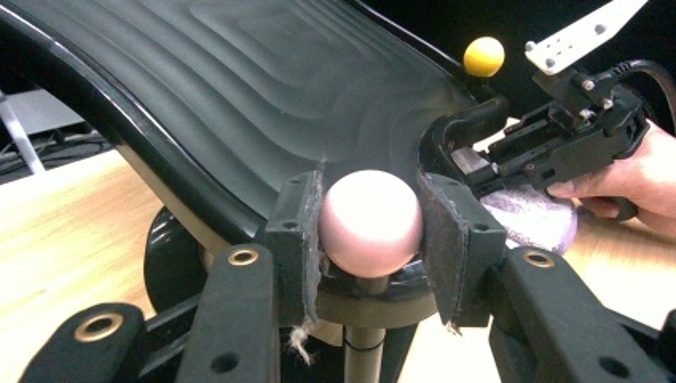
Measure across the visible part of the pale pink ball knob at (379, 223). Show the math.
Real size ≈ 2.7 cm
Opposite edges: (321, 223), (421, 223)
Apparent size = 421 - 321 = 100 px
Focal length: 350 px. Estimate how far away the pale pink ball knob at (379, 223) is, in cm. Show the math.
Depth = focal length · real size / apparent size = 350 · 2.7 / 100 = 9.5 cm
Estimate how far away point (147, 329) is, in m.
0.062
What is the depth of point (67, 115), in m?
1.400
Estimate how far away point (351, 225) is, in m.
0.090
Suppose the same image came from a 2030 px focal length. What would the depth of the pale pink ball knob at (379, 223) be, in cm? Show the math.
Depth = focal length · real size / apparent size = 2030 · 2.7 / 100 = 54.8 cm
